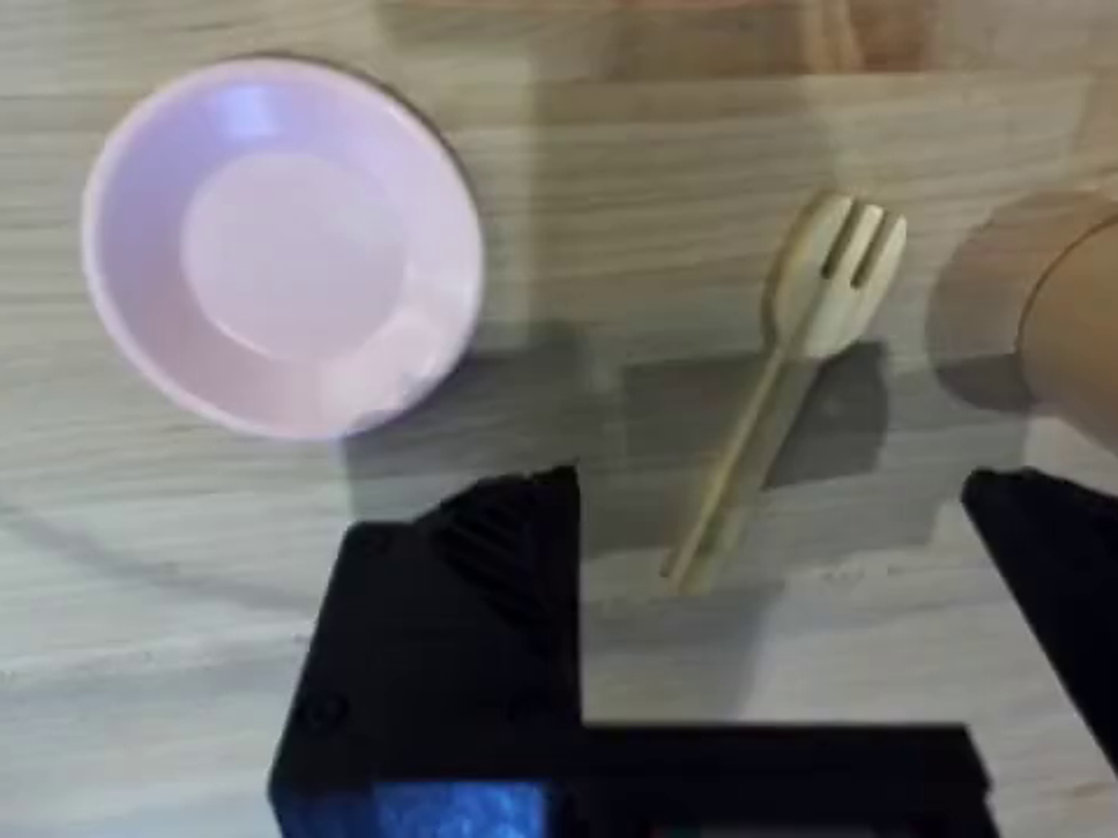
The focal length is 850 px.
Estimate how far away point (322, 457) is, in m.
0.21
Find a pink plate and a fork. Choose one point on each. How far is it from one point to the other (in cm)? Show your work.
Pink plate: at (285, 245), depth ~ 18.1 cm
Fork: at (788, 373), depth ~ 21.8 cm
Gap in the image plane ~ 11.9 cm
Depth gap = 21.8 - 18.1 = 3.7 cm
Total distance = sqrt(gap in the image plane**2 + depth gap**2) = sqrt(11.9**2 + 3.7**2) = 12.5 cm
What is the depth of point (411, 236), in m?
0.18
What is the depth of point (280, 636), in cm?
22.7
